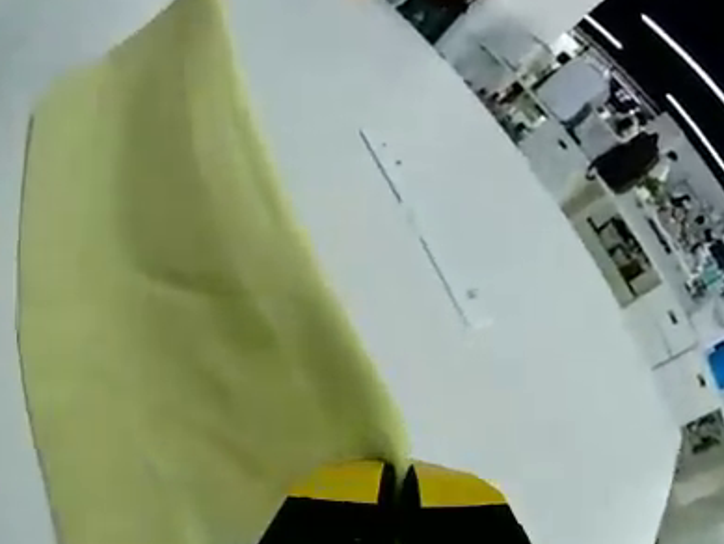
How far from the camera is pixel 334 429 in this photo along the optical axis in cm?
13.3

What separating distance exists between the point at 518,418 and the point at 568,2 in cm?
335.7

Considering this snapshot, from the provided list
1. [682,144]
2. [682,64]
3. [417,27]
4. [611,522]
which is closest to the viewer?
[611,522]

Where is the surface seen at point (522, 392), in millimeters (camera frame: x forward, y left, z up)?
(383, -169, -129)

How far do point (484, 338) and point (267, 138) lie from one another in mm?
307

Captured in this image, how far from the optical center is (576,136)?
196.1cm

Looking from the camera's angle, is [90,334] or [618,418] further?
[618,418]

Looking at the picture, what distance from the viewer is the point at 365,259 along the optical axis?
1.197 feet

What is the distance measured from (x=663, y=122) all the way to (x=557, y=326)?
579.2cm

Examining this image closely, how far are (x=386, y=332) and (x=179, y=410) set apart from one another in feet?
0.63

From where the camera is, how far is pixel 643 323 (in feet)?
5.56

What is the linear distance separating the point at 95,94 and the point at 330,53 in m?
0.47

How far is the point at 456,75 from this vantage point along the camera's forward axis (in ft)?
3.37

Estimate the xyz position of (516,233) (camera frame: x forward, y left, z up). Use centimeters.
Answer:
(59.9, -24.7, 6.2)

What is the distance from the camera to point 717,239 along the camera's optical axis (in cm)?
383.0

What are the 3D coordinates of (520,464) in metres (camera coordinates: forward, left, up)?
(0.318, -0.146, -0.182)

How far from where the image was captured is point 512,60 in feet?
7.24

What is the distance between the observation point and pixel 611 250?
12.910ft

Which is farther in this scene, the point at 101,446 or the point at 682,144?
the point at 682,144

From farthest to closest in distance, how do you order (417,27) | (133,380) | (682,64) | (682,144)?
(682,144) > (682,64) > (417,27) > (133,380)

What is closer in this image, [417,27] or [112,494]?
[112,494]

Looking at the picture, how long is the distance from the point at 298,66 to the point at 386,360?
0.43 m

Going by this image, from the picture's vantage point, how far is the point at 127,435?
0.16m
